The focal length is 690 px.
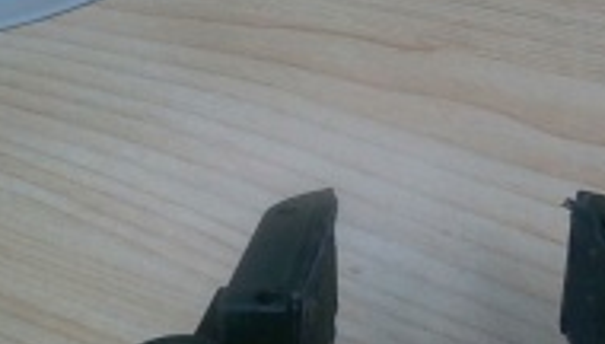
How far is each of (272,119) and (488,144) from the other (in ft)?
0.18

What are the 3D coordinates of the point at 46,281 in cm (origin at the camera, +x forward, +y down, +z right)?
(16.6, 2.6, -5.8)

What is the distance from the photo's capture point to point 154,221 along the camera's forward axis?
170 mm

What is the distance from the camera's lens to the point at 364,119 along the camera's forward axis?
0.17 metres

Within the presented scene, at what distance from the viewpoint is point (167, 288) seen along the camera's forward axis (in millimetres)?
157

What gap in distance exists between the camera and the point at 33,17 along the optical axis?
0.750 ft

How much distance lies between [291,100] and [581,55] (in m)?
0.08

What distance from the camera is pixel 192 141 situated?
183mm

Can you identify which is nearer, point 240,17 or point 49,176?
point 49,176

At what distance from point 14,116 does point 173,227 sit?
6.8 centimetres

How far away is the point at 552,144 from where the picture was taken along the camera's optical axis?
0.16 meters

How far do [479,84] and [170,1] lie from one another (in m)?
0.10

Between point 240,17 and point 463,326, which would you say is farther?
point 240,17

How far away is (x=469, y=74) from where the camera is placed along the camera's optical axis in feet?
0.58

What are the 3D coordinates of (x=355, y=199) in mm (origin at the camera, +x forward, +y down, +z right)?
(161, 6, 13)

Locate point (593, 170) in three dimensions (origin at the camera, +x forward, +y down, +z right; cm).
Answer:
(15.1, 0.0, 6.6)

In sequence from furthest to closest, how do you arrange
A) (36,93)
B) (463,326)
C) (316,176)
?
(36,93), (316,176), (463,326)

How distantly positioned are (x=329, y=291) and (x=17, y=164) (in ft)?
0.42

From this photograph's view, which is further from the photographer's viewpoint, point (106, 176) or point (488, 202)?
point (106, 176)

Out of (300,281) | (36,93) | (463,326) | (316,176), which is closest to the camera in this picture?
(300,281)

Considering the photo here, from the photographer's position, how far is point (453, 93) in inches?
6.85

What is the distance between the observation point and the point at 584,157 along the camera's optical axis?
0.505ft

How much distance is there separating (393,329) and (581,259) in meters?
0.06
